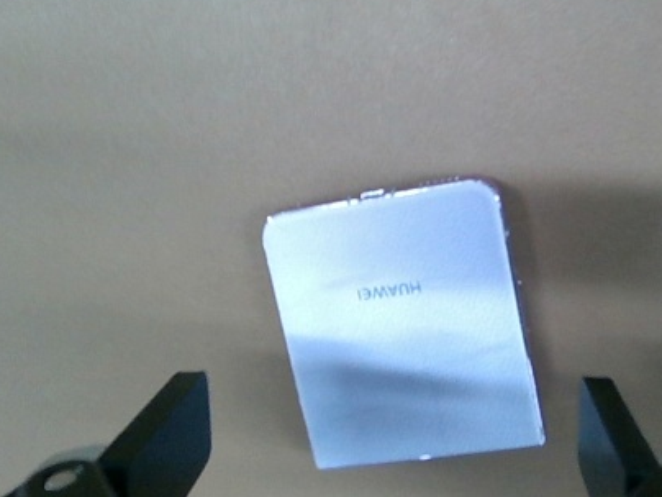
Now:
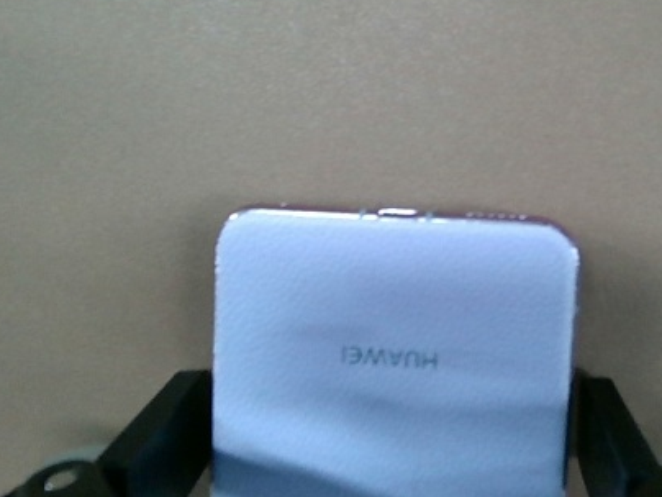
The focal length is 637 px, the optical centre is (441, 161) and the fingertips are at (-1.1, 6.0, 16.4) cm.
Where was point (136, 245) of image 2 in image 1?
[215, 251]
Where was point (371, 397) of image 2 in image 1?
[384, 318]
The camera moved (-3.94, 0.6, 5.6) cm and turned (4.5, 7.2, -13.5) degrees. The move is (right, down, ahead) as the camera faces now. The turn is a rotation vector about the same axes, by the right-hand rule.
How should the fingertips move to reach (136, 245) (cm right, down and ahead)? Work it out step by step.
In image 1: (215, 251)
Lens distortion: small
With the camera's turn undone = (215, 251) rotated by (-4.5, -7.2, 13.5) degrees = (95, 240)
Shift in x = 95 - 136 = -41 px
Pixels from centre = 95 - 441 = -346 px
Depth = (focal length · move right - pixels from centre · move ahead) / shift = (637 · (-3.94) - (-346) · 5.6) / (-41) = (-2509.78 - (-1937.6)) / (-41) = -572.18 / (-41) = 14.0 cm
Right of the camera = (x - centre x) · depth / focal length = (136 - 441) · 14.0 / 637 = -6.7 cm
Down from the camera = (y - centre y) · depth / focal length = (245 - 161) · 14.0 / 637 = 1.8 cm
Offset = (right, down, depth) - fingertips = (-6.7, 1.8, 14.0) - (-1.1, 6.0, 16.4) = (-5.6, -4.2, -2.4) cm
Would closing now pinch that exact spot? no
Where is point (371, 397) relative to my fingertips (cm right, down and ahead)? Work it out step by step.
In image 1: (384, 318)
Lens distortion: small
With the camera's turn undone = (384, 318) rotated by (-4.5, -7.2, 13.5) degrees = (257, 348)
Shift in x = 257 - 371 = -114 px
Pixels from centre = 257 - 441 = -184 px
Depth = (focal length · move right - pixels from centre · move ahead) / shift = (637 · (-3.94) - (-184) · 5.6) / (-114) = (-2509.78 - (-1030.4)) / (-114) = -1479.38 / (-114) = 13.0 cm
Right of the camera = (x - centre x) · depth / focal length = (371 - 441) · 13.0 / 637 = -1.4 cm
Down from the camera = (y - centre y) · depth / focal length = (397 - 161) · 13.0 / 637 = 4.8 cm
Offset = (right, down, depth) - fingertips = (-1.4, 4.8, 13.0) - (-1.1, 6.0, 16.4) = (-0.3, -1.2, -3.4) cm
Would closing now pinch that exact spot? maybe
